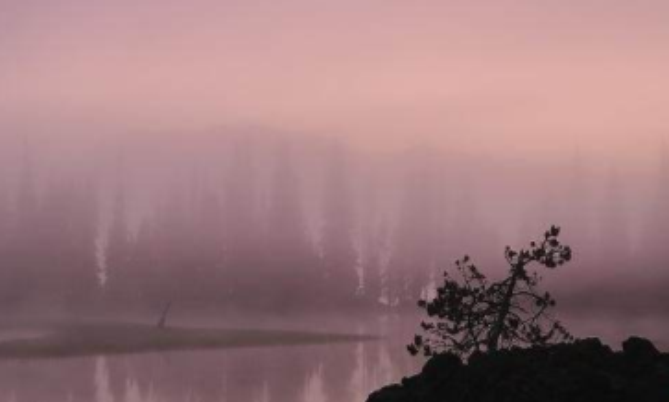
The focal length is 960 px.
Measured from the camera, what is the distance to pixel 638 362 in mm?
19793

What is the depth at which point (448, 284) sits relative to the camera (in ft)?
80.6

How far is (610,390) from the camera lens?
17.9 meters

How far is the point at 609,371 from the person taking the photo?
18.9 metres

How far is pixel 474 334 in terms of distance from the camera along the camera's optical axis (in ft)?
81.5

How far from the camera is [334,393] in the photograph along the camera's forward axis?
248 ft

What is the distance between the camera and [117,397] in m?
71.6

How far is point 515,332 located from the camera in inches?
989

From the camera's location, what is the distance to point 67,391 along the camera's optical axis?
74.6 meters

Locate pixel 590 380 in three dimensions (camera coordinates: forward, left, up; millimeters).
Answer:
(17930, -4447, -3213)
